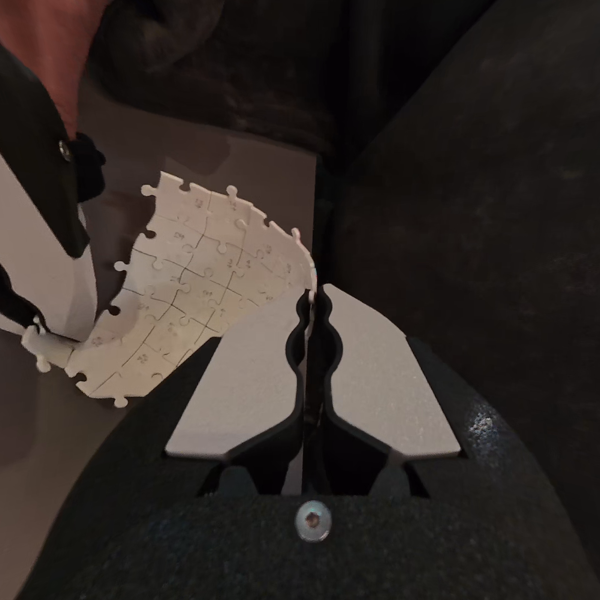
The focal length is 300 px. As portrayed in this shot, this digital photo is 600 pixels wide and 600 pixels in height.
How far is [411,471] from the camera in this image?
58mm

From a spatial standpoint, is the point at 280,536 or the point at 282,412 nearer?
the point at 280,536

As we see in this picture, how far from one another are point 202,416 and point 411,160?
0.747 feet

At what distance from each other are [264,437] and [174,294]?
0.139 m

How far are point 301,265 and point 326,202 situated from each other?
17.5 cm

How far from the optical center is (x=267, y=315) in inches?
4.16

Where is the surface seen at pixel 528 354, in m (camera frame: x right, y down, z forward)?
(0.131, 0.031, 0.163)

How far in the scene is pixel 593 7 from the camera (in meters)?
0.157

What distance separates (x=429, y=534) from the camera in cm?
4.5

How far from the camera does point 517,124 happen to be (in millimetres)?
170

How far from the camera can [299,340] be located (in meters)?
0.101

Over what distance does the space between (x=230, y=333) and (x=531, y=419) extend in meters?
0.175

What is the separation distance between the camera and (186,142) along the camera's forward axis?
230 mm

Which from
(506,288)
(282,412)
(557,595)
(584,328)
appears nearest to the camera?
(557,595)

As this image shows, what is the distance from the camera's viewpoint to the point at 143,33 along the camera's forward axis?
0.663 ft

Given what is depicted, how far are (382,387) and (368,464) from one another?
19 millimetres

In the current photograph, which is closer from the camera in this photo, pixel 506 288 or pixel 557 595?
pixel 557 595

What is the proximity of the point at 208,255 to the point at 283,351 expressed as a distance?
11.2 cm

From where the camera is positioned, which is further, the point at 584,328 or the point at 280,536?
the point at 584,328

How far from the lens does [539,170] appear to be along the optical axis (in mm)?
159

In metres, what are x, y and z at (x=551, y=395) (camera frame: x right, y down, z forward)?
(0.138, 0.052, 0.155)

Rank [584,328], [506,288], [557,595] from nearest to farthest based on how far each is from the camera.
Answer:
[557,595]
[584,328]
[506,288]

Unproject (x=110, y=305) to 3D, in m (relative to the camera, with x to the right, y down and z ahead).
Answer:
(-0.106, 0.004, 0.177)
